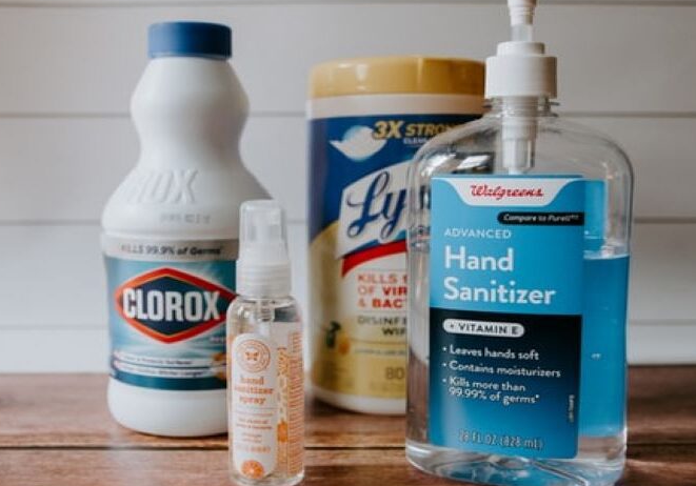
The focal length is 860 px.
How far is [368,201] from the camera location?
645 mm

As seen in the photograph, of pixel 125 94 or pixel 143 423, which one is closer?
pixel 143 423

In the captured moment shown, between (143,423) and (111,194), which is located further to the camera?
(111,194)

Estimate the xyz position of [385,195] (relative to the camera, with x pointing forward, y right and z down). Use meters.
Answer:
(0.64, 0.03, -0.04)

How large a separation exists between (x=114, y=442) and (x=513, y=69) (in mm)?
369

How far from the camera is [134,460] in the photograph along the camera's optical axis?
1.87 ft

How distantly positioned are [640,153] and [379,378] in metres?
0.35

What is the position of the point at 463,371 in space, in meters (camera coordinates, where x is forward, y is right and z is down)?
(0.53, 0.07, 0.08)

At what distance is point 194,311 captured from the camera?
1.90 feet

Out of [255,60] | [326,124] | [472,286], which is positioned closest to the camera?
[472,286]

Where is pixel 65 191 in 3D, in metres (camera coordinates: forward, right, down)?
(0.80, -0.26, -0.05)

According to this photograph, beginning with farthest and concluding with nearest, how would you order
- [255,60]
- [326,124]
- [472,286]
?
[255,60]
[326,124]
[472,286]

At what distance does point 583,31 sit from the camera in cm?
79

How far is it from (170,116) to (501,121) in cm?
22

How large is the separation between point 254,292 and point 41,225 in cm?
37

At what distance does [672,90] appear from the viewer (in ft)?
2.64

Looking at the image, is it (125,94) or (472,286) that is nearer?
(472,286)

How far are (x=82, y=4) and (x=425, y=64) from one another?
0.35 metres

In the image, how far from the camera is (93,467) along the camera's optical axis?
0.56 metres

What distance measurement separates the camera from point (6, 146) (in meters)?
0.80

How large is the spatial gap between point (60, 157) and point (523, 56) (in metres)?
0.47

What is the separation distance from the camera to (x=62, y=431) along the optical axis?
629 millimetres

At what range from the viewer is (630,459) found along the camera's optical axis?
22.9 inches
